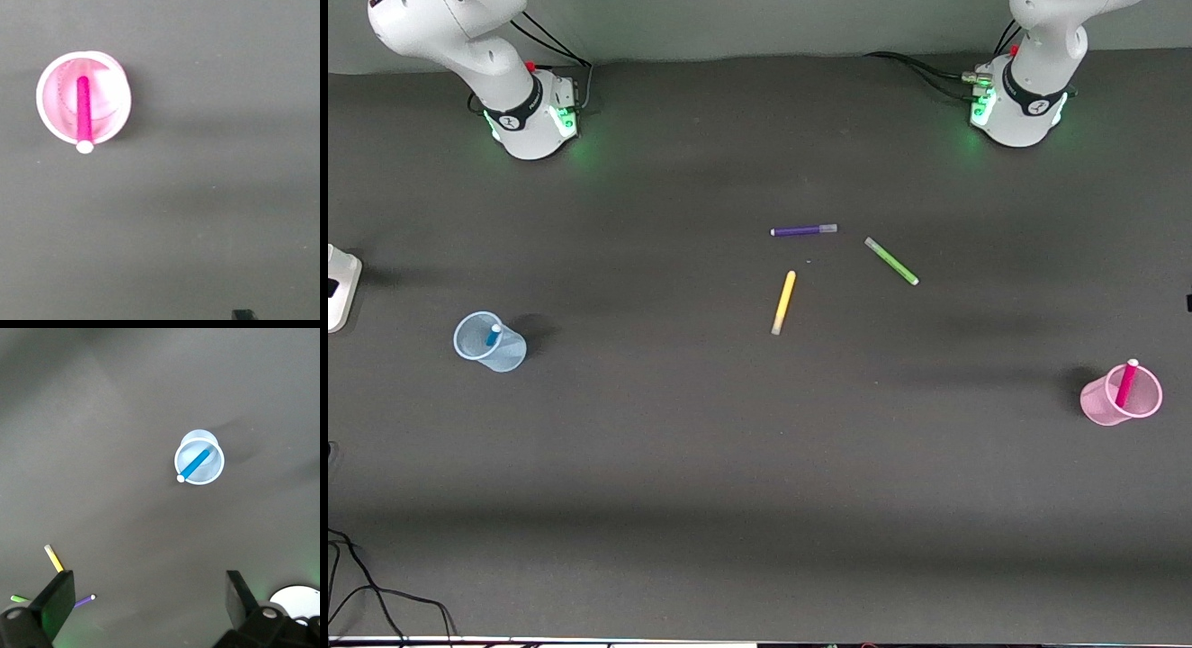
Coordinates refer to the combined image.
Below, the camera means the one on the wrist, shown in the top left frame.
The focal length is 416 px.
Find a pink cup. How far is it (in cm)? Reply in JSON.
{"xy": [109, 105], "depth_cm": 49.5}
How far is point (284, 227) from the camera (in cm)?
56.0
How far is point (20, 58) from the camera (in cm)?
48.1
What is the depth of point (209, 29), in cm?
47.4
